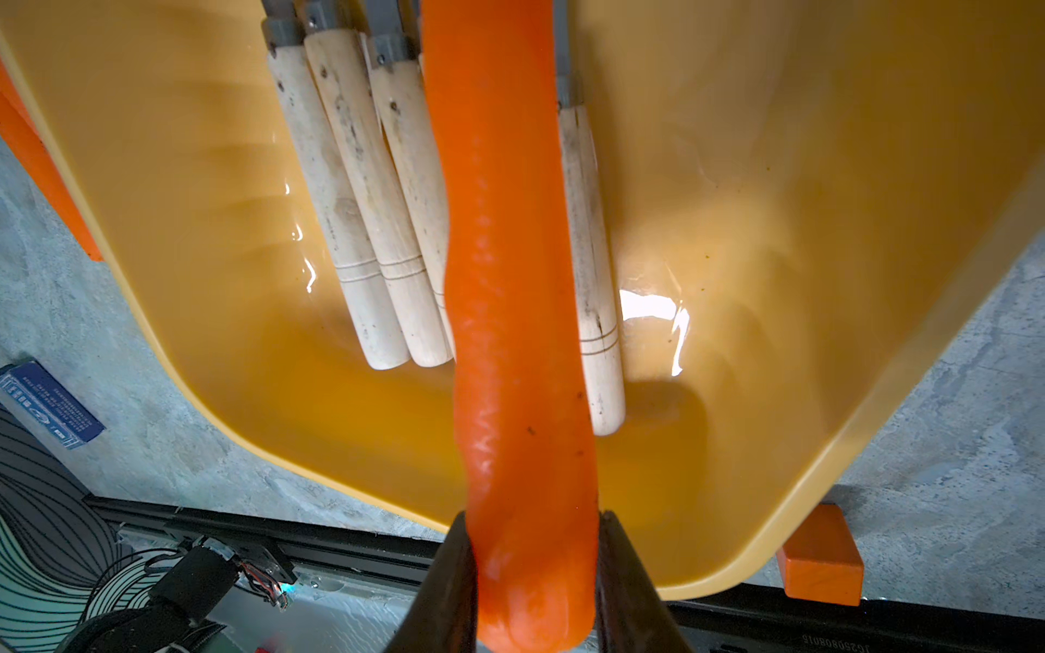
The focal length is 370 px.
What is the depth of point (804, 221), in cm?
11.5
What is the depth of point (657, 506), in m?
0.148
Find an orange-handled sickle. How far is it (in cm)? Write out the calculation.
Position in the image: (520, 402)
Opposite edges: (453, 329), (576, 317)
Span in the image = √((576 − 453)² + (329 − 317)²) = 124 px
True span ≈ 2.4 cm
Distance from the camera = focal length × true span ÷ span in the image = 370 × 2.4 ÷ 124 = 7.2 cm
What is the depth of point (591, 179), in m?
0.125
